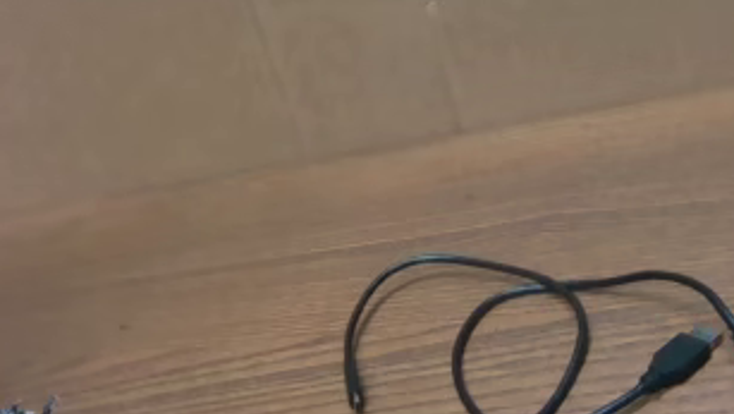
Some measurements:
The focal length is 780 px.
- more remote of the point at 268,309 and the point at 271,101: point at 271,101
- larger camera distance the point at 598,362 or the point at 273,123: point at 273,123
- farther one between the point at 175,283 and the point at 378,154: point at 378,154
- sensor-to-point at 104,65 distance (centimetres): 72
